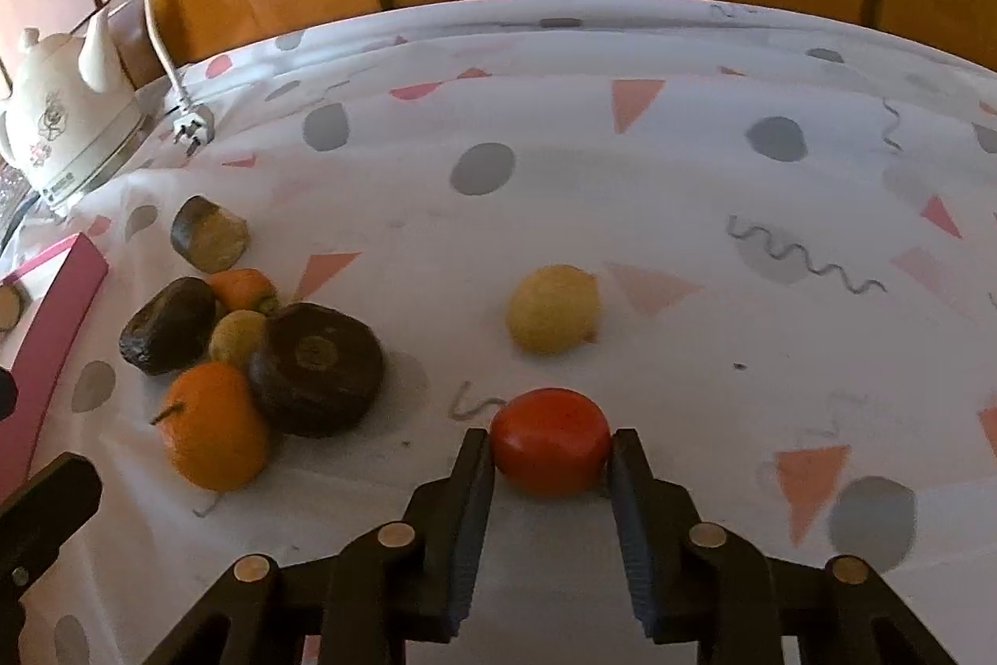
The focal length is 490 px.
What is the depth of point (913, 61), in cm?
25.1
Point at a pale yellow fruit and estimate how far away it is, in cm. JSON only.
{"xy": [238, 334], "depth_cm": 13.8}
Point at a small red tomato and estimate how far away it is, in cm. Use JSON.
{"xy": [549, 437], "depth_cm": 11.1}
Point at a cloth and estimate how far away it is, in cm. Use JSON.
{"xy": [895, 330], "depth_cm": 14.2}
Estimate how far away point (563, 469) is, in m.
0.110
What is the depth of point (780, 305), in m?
0.154
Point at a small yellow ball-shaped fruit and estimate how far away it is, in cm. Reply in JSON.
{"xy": [553, 308], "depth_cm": 14.2}
